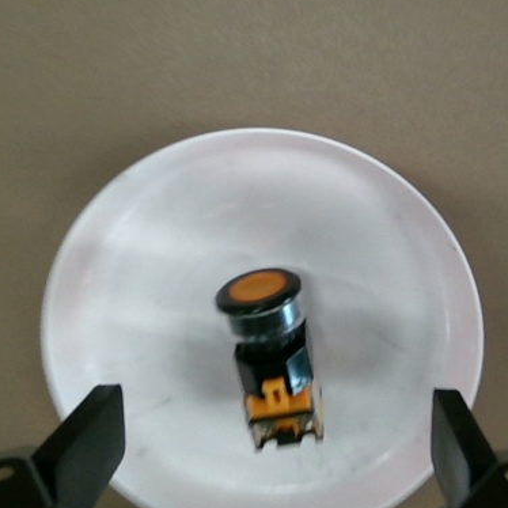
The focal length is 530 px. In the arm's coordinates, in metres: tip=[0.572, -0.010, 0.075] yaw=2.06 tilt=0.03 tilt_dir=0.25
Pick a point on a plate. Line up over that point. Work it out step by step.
Plate: pixel (224, 204)
Going straight down, the gripper lands at: (289, 344)
Offset right in the image ≈ -0.028 m
Offset up in the image ≈ 0.054 m
Image right, in the arm's axes = (cos(yaw), sin(yaw)) = (cos(2.06), sin(2.06)) = (-0.470, 0.883)
Image up, in the arm's axes = (-sin(yaw), cos(yaw)) = (-0.883, -0.470)
Move = offset right · image right + offset up · image up = -0.028 · (-0.470, 0.883) + 0.054 · (-0.883, -0.470) = (-0.035, -0.050) m
Target = tip + move = (0.572, -0.010) + (-0.035, -0.050) = (0.537, -0.060) m
Distance to move = √((-0.035)² + (-0.050)²) = 0.061 m
Lined up before the move (within 0.02 m)? 0.061 ≥ 0.02, so no
